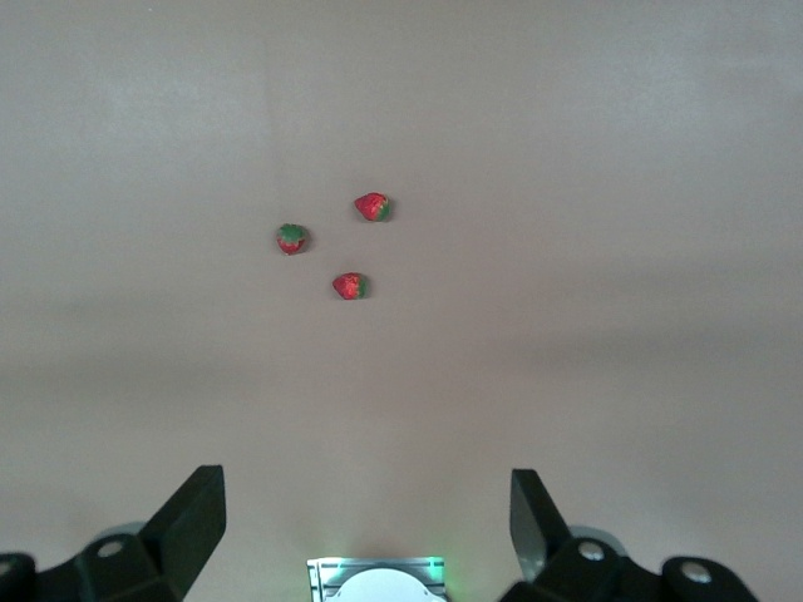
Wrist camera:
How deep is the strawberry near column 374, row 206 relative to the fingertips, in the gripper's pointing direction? 0.388m
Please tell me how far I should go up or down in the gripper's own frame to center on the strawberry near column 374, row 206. Up by 0.122m
